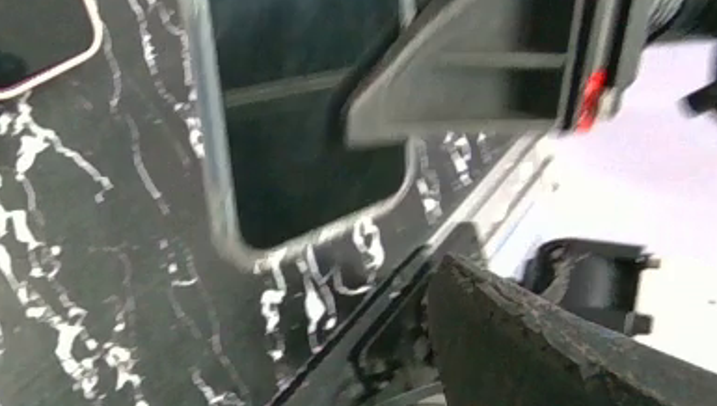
The distance from the camera to the point at column 181, row 297 is four hundred two millimetres.
Checking the point at column 298, row 142 against the point at column 99, row 66, the one with less depth is the point at column 298, row 142.
Of the point at column 494, row 58 and the point at column 537, row 401, the camera is farther from the point at column 494, row 58.
Of the pair the point at column 334, row 36 and the point at column 17, row 291, the one farther out is the point at column 17, row 291.
